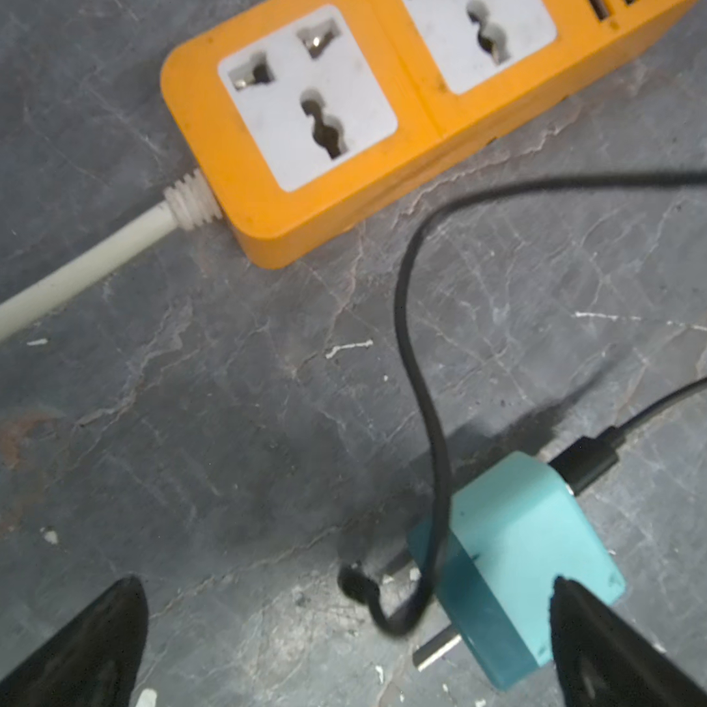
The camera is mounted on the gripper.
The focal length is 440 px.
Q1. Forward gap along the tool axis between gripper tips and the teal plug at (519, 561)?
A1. 15 millimeters.

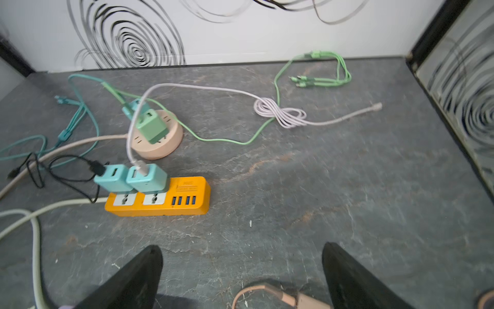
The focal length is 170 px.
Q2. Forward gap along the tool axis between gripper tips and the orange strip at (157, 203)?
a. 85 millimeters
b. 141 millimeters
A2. b. 141 millimeters

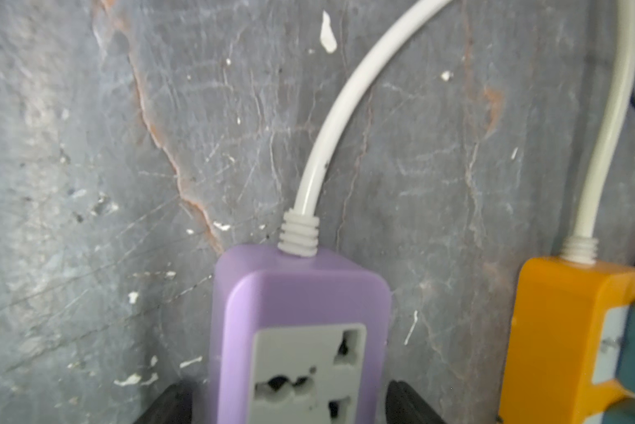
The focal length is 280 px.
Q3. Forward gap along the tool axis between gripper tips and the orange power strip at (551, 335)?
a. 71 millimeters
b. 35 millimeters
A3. b. 35 millimeters

